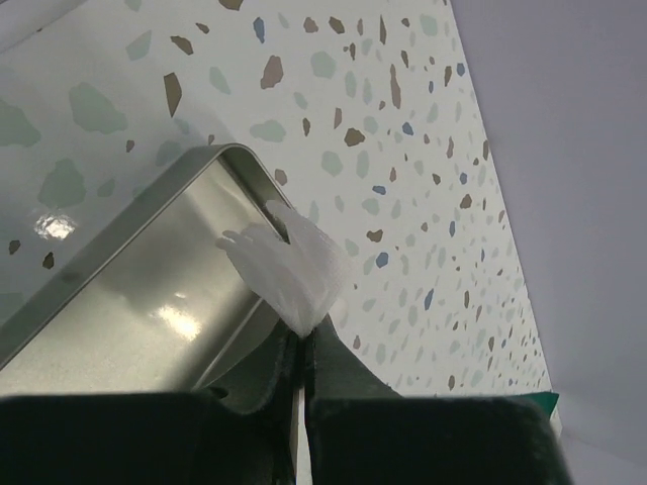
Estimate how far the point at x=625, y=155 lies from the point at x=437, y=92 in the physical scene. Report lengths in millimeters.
Roughly 183 millimeters.
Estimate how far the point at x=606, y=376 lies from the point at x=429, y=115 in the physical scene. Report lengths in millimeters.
Roughly 590 millimeters.
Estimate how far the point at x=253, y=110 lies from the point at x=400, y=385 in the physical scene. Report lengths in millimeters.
Roughly 261 millimeters.
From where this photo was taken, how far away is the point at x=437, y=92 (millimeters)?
Roughly 333 millimeters.
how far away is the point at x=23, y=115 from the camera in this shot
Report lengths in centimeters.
Roughly 13.6 centimeters.
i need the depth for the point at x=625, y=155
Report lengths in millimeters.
Roughly 352 millimeters.
